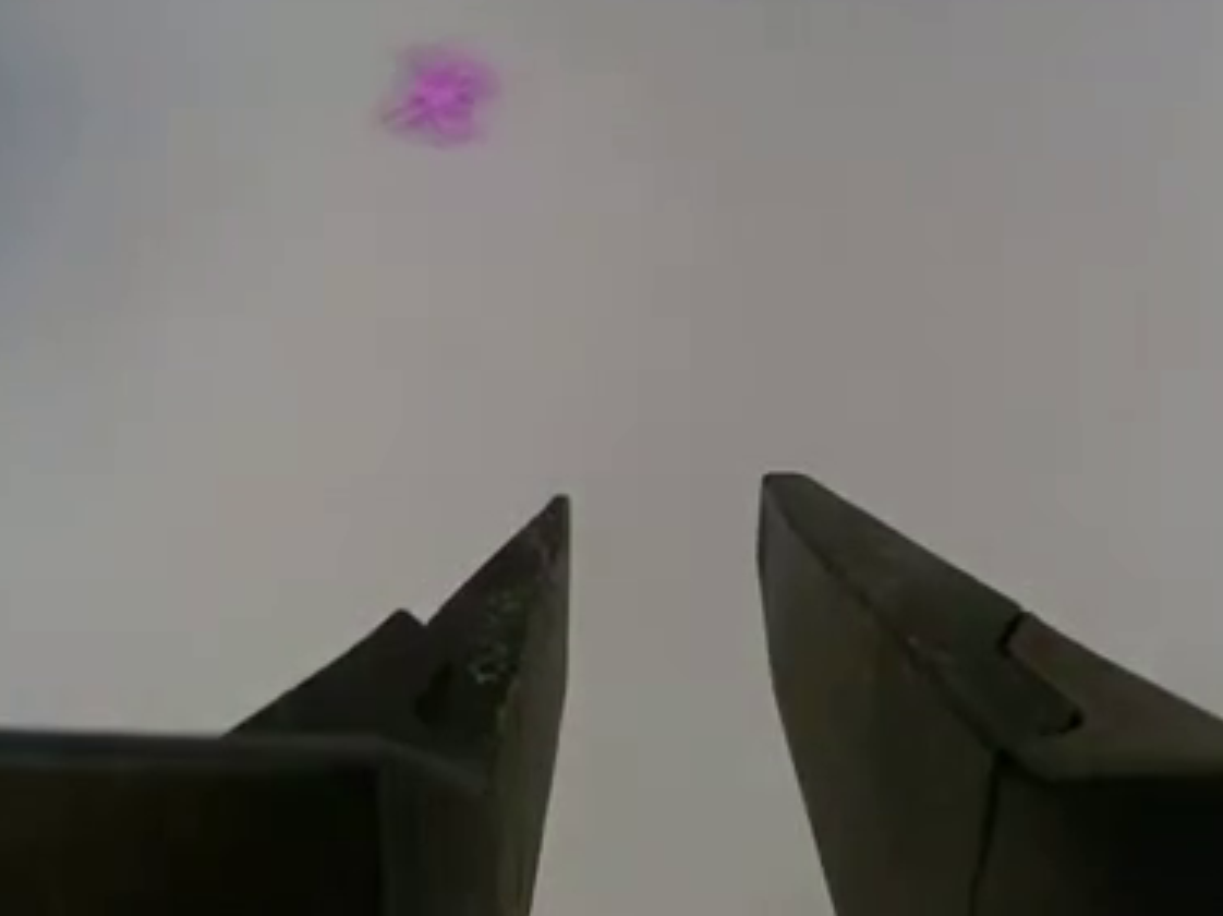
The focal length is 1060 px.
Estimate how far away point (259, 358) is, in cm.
29.2
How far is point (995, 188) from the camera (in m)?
0.286
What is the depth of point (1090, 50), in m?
0.288
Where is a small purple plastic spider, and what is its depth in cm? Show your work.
Pixel: (449, 83)
Edges: (425, 138), (460, 53)
Apparent size = √((460 - 425)² + (138 - 53)²) = 92 px
Physical size ≈ 2.6 cm
Depth = focal length · physical size / apparent size = 1060 · 2.6 / 92 = 30.0 cm
